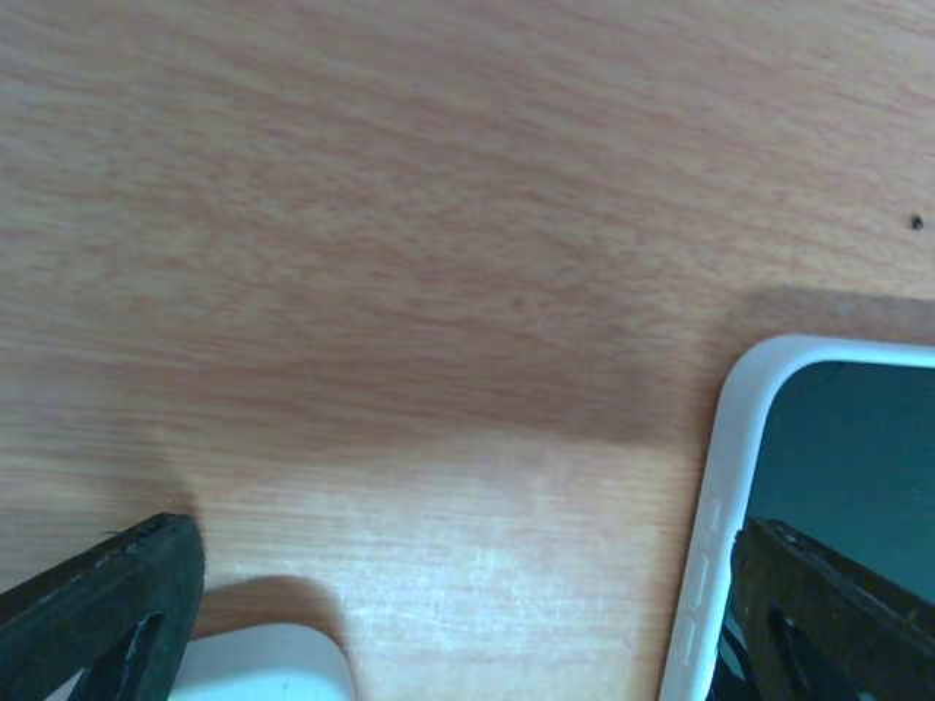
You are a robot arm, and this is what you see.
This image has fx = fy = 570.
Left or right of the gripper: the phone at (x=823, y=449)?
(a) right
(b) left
(a)
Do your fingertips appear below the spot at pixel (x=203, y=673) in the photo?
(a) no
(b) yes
(a)
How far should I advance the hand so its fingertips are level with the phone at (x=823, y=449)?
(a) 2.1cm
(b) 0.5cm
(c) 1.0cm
(a)
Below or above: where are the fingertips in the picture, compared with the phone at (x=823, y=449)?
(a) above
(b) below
(b)
